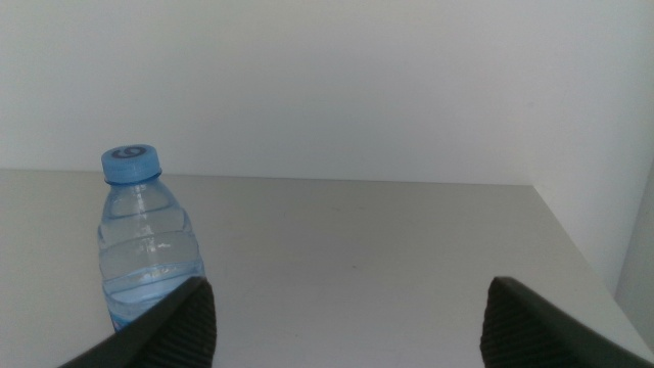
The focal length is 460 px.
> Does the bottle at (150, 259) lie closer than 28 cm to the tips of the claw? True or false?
True
